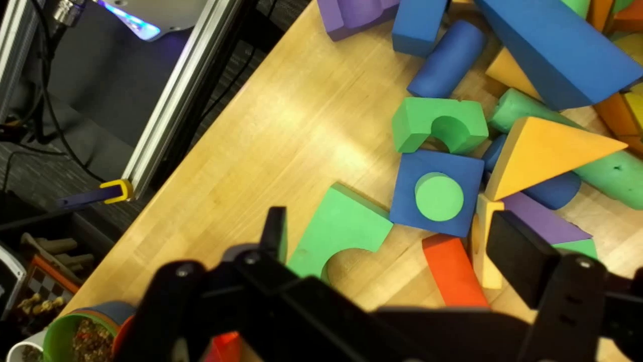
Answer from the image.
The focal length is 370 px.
The translation of the red block at (454, 273) that puts it where the upright green cylinder at (439, 196) is, in camera coordinates, is 3.2 cm to the left, 7.8 cm up and 5.3 cm back.
The red block at (454, 273) is the target; the vertical direction the small green arch block at (437, 107) needs to travel in the image is down.
